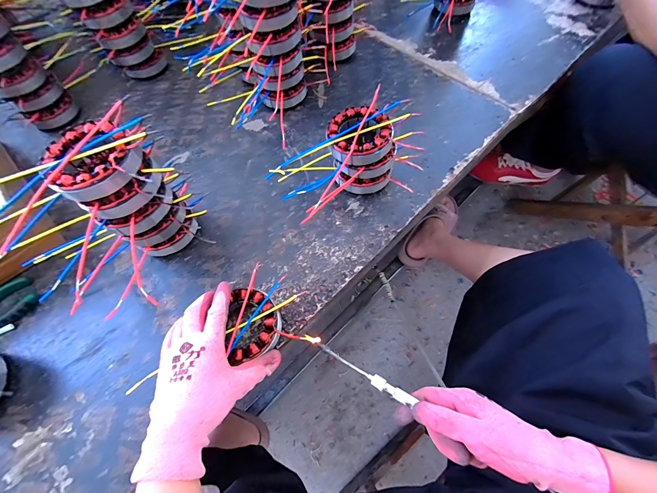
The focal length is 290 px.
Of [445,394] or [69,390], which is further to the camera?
[69,390]

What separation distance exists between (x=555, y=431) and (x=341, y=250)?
355 millimetres

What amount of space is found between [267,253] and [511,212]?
0.925 meters

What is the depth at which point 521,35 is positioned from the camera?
597 mm

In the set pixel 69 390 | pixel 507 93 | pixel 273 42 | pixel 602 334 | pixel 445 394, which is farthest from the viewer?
pixel 507 93

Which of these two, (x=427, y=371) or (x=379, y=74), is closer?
(x=379, y=74)

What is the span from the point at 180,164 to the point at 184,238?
16.1 centimetres

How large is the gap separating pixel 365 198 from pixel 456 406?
288 millimetres

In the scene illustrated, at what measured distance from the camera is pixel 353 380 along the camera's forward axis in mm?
836

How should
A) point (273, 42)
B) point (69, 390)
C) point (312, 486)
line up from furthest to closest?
point (312, 486) > point (273, 42) > point (69, 390)

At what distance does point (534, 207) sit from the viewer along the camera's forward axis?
94.7 cm

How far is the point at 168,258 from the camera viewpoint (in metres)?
0.415

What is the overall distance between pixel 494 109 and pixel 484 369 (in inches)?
17.15

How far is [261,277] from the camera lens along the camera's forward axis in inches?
15.65

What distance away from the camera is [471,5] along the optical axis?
0.634 meters

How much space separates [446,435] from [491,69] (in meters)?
0.614

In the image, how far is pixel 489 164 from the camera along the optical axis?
2.945 feet

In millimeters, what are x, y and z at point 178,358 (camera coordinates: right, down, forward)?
(-144, 108, 281)

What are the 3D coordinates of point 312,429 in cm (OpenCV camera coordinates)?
(-4.3, 49.6, 79.2)

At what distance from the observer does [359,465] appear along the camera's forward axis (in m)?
0.751

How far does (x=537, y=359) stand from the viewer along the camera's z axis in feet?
1.346

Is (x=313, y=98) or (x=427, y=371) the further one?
(x=427, y=371)

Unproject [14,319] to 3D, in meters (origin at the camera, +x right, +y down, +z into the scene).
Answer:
(-0.398, 0.092, 0.371)
